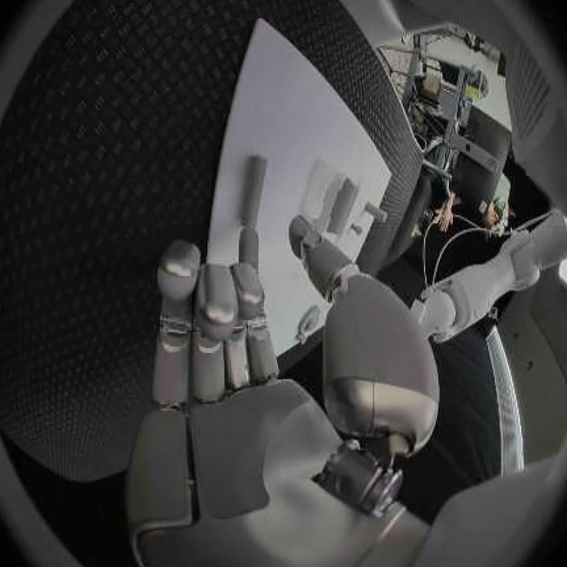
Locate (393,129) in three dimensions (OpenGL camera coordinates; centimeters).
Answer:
(22.9, 25.5, -27.3)

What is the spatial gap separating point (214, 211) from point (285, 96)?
10.2cm

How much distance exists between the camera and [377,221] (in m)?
0.424

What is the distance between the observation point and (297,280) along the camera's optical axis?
284 mm

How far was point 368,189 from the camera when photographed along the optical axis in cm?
30.2

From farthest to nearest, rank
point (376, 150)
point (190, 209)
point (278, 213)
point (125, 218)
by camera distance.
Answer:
point (376, 150) > point (278, 213) > point (190, 209) > point (125, 218)

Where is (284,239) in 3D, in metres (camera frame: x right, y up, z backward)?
(0.001, 0.043, -0.215)

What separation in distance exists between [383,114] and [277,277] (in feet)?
0.978

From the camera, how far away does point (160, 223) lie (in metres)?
0.115

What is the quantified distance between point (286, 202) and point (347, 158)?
0.115m

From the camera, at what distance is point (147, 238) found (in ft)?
0.366

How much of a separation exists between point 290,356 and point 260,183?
1.323 ft

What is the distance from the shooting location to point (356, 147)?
0.219 metres

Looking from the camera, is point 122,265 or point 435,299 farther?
point 435,299

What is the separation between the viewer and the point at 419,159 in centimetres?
49.7

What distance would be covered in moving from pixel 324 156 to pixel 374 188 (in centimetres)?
19.7

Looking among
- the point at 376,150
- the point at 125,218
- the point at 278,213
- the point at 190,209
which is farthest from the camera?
the point at 376,150

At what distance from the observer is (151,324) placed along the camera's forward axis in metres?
0.147

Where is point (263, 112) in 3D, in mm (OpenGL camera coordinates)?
(-16, 111, -118)

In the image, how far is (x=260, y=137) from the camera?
12.8 centimetres

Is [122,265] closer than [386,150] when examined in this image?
Yes

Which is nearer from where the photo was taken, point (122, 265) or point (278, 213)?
point (122, 265)

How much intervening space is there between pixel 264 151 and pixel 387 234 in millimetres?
592
